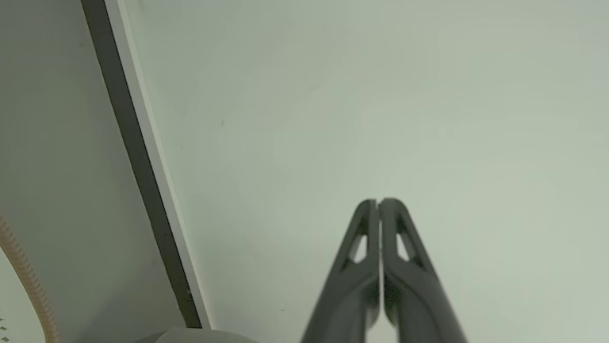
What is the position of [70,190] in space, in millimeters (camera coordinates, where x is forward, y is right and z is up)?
(684, -372, -30)

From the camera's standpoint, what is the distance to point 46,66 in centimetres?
63.3

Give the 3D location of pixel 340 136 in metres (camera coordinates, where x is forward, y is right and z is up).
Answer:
(0.706, 0.067, 0.063)

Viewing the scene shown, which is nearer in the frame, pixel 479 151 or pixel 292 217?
pixel 479 151

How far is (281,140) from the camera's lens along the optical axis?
733 millimetres

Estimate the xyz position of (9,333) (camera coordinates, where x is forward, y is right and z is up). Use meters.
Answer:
(0.456, -0.317, -0.175)

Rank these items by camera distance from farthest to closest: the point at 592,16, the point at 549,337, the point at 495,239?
the point at 549,337 → the point at 495,239 → the point at 592,16

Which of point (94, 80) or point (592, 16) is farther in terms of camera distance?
point (94, 80)

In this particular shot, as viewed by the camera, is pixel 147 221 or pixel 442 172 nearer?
pixel 442 172

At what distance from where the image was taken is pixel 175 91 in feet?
2.392

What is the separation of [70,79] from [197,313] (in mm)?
596

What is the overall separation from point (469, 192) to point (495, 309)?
33.1 centimetres

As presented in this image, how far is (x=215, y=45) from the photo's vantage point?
2.210 feet

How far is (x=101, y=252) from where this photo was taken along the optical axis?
2.457ft

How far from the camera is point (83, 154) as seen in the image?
0.707 metres

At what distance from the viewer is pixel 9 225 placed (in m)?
0.580

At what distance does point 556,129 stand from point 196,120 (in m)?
0.647

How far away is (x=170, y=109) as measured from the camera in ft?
2.457

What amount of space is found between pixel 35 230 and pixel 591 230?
0.970 metres

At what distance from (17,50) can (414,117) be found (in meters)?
0.591

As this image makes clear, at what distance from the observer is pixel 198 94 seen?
0.723 metres

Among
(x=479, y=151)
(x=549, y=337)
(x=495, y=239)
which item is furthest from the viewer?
(x=549, y=337)

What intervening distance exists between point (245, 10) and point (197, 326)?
2.508ft
